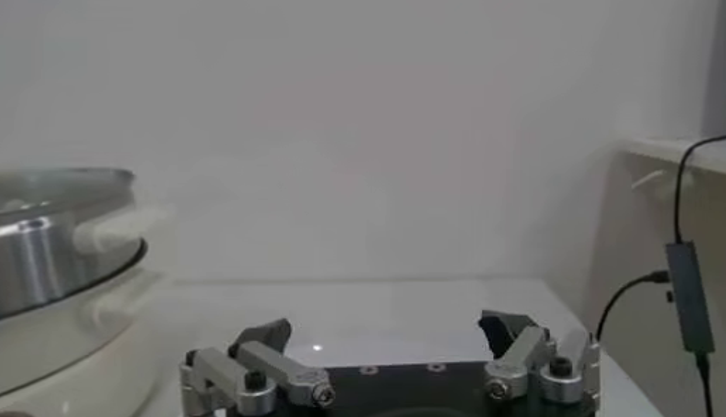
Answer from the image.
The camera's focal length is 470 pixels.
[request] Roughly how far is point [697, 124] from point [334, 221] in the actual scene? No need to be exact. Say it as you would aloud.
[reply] Fifty-six centimetres
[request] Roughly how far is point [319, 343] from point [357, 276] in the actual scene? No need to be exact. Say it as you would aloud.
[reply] Twenty-one centimetres
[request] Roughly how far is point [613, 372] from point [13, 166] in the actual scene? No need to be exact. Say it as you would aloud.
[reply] Eighty-six centimetres
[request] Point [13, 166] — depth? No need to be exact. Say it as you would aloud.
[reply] Seventy-one centimetres
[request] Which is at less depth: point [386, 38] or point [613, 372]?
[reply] Point [613, 372]
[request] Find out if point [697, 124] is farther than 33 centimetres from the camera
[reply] Yep
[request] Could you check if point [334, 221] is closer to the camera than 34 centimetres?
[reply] Nope
